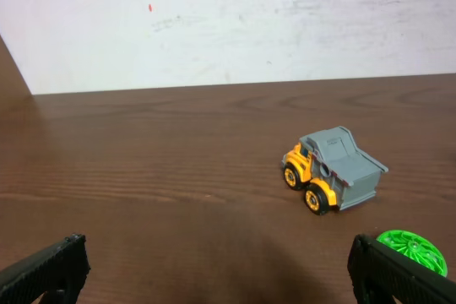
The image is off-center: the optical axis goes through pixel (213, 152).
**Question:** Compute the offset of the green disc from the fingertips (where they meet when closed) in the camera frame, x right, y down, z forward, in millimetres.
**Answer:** (168, 45, 138)

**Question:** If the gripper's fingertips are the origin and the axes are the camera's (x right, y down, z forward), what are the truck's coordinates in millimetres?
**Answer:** (115, -17, 170)

